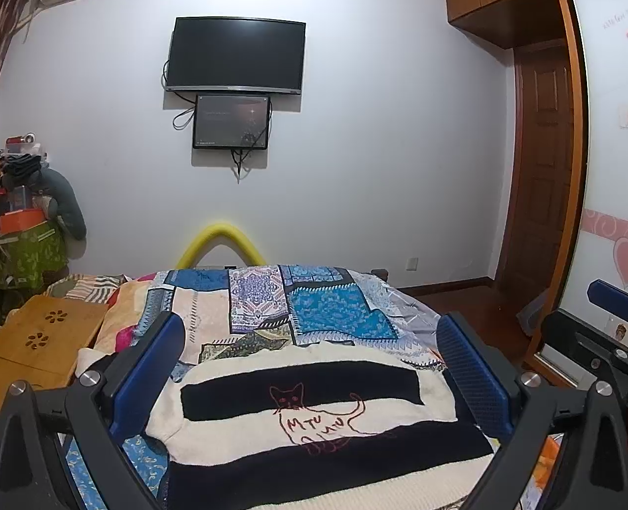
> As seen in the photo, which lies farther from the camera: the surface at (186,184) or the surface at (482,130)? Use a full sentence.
Of the surface at (186,184) and the surface at (482,130), the one sitting further away is the surface at (482,130).
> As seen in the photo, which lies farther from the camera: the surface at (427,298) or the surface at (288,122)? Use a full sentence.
Of the surface at (427,298) and the surface at (288,122), the one sitting further away is the surface at (427,298).
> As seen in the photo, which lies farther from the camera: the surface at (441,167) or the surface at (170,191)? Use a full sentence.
Of the surface at (441,167) and the surface at (170,191), the one sitting further away is the surface at (441,167).
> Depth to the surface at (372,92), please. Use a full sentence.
The photo places the surface at (372,92) at a depth of 5.4 feet.
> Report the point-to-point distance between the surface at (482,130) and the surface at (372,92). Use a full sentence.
As the crow flies, the surface at (482,130) to the surface at (372,92) is 3.2 feet.
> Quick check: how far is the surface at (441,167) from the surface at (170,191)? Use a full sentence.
The actual distance between the surface at (441,167) and the surface at (170,191) is close to 5.8 feet.
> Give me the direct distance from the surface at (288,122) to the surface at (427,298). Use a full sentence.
The surface at (288,122) and the surface at (427,298) are 5.1 feet apart.
